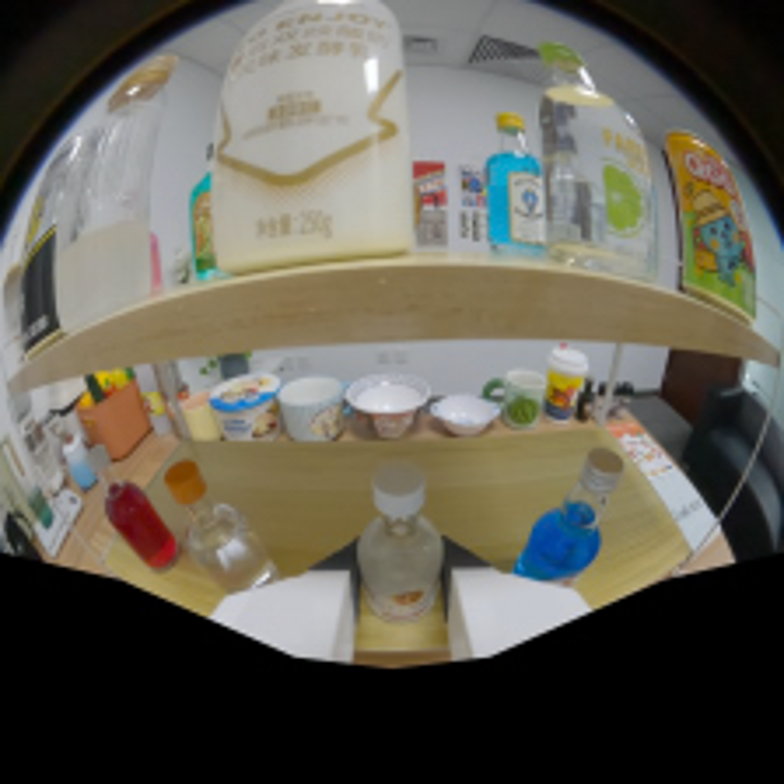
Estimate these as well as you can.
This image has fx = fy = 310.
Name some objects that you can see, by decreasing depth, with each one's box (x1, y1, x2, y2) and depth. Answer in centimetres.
1. white bowl: [430, 396, 500, 438]; 58.1 cm
2. white bowl: [346, 374, 430, 438]; 56.1 cm
3. green white mug: [483, 371, 546, 430]; 53.0 cm
4. white yogurt bottle: [546, 343, 588, 424]; 51.6 cm
5. white ceramic cup: [280, 378, 343, 441]; 49.3 cm
6. white yogurt bottle: [210, 374, 280, 441]; 48.3 cm
7. blue liquid bottle: [486, 112, 546, 259]; 12.2 cm
8. blue liquid bottle: [514, 448, 623, 584]; 11.0 cm

